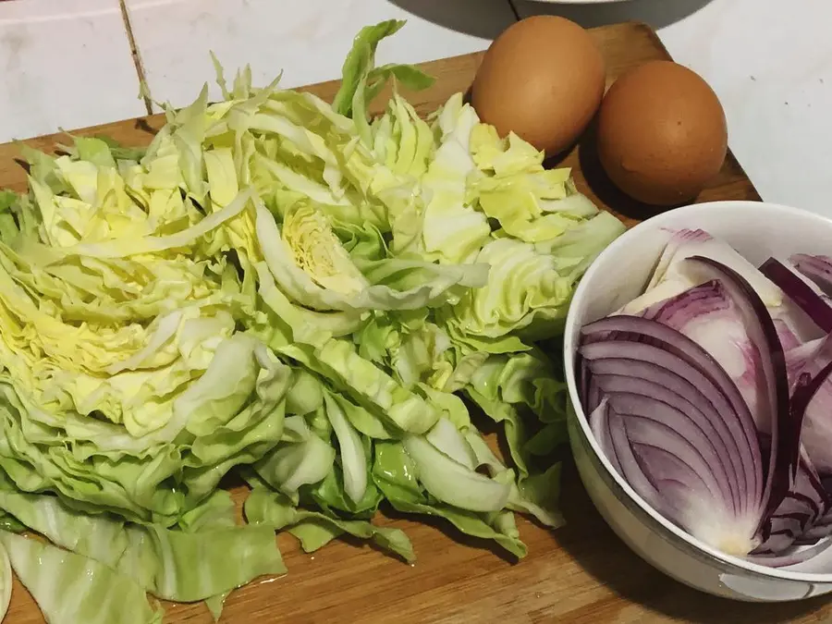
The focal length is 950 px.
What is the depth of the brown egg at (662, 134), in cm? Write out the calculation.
Edge pixels: (662, 60), (662, 206)
Physical size ≈ 4.7 cm
Size in the image = 206 - 60 = 146 px
Distance from the camera = focal length · physical size / size in the image = 950 · 4.7 / 146 = 30.6 cm
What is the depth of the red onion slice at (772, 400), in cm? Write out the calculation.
Edge pixels: (694, 255), (765, 529)
Physical size ≈ 6.8 cm
Size in the image = √((765 - 694)² + (529 - 255)²) = 283 px
Distance from the camera = focal length · physical size / size in the image = 950 · 6.8 / 283 = 22.8 cm
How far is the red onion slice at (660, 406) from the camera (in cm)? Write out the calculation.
Edge pixels: (634, 316), (735, 516)
Physical size ≈ 5.4 cm
Size in the image = √((735 - 634)² + (516 - 316)²) = 224 px
Distance from the camera = focal length · physical size / size in the image = 950 · 5.4 / 224 = 22.9 cm
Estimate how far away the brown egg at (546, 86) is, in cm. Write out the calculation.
Edge pixels: (560, 16), (502, 135)
Physical size ≈ 4.3 cm
Size in the image = √((560 - 502)² + (135 - 16)²) = 132 px
Distance from the camera = focal length · physical size / size in the image = 950 · 4.3 / 132 = 30.9 cm
